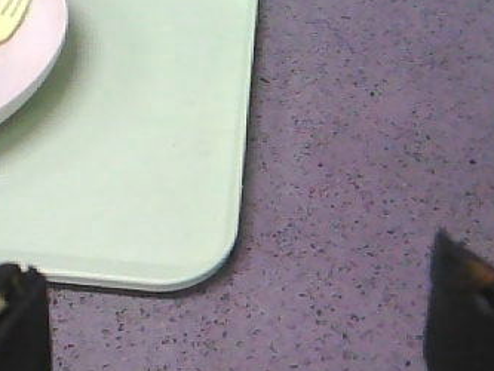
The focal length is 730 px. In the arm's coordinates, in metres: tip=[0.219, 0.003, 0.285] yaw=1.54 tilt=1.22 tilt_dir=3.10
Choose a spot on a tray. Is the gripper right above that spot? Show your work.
Tray: at (109, 184)
Spot straight below the gripper: below the picture
Gap right in the picture ≈ -0.058 m
Gap up in the picture ≈ 0.186 m
Picture right, in the arm's axes = (cos(yaw), sin(yaw)) = (cos(1.54), sin(1.54)) = (0.031, 1.000)
Picture up, in the arm's axes = (-sin(yaw), cos(yaw)) = (-1.000, 0.031)
Move = gap right * picture right + gap up * picture up = -0.058 * (0.031, 1.000) + 0.186 * (-1.000, 0.031) = (-0.188, -0.052) m
New position = tip + move = (0.219, 0.003) + (-0.188, -0.052) = (0.031, -0.049) m
Distance to move = sqrt((-0.188)^2 + (-0.052)^2) = 0.195 m
Lined up (within 0.02 m)? 0.195 >= 0.02, so no
